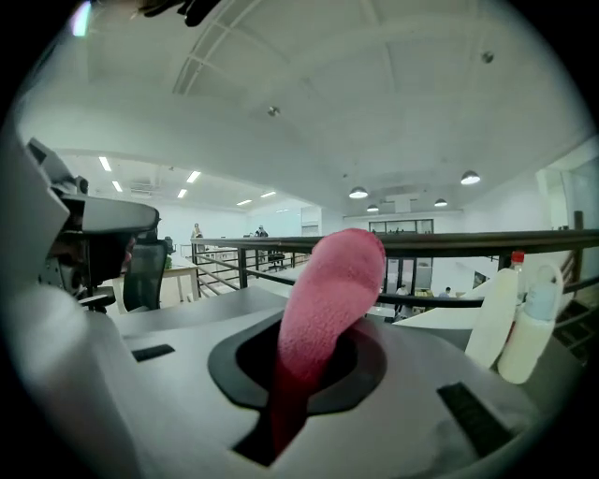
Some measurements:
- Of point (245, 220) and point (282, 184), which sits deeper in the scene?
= point (245, 220)
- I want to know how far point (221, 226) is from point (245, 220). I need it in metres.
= 1.54
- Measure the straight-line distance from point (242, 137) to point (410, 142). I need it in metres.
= 4.14
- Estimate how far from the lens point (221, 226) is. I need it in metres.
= 7.29
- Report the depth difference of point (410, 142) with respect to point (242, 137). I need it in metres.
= 0.37
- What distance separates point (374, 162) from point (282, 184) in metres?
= 3.07
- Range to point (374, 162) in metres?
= 3.90
